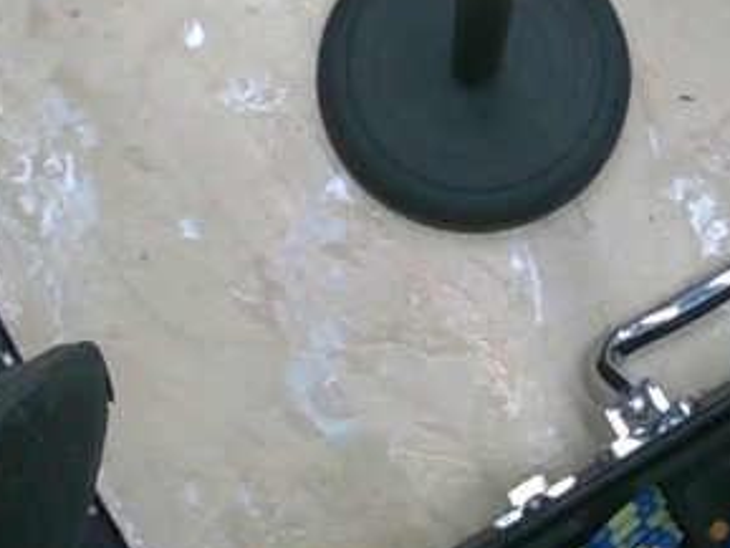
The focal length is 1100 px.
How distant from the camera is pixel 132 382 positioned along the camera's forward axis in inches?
15.02

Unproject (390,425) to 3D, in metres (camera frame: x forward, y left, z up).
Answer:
(0.375, -0.009, -0.051)

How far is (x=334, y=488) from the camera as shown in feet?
1.225

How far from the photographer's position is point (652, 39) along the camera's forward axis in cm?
38.7

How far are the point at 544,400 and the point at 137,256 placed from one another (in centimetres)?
14.9

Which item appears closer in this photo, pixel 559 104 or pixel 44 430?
pixel 44 430

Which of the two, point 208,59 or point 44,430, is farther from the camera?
point 208,59

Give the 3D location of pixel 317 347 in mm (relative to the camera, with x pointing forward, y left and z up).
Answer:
(380, 16, -25)

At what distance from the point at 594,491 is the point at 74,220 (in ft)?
0.654

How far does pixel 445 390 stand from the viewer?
0.376 m

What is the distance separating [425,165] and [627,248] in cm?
7.6

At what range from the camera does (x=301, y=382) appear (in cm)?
37.9

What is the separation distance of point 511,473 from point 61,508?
254 millimetres

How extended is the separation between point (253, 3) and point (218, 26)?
0.015m

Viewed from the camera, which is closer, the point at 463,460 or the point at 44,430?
the point at 44,430

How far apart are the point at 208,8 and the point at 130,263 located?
0.096m

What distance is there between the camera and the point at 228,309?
0.383 metres

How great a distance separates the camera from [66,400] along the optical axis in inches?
5.46

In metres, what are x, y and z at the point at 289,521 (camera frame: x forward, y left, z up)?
(0.373, 0.025, -0.083)

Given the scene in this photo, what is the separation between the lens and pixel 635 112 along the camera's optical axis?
38.5cm

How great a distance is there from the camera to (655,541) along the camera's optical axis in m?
0.324
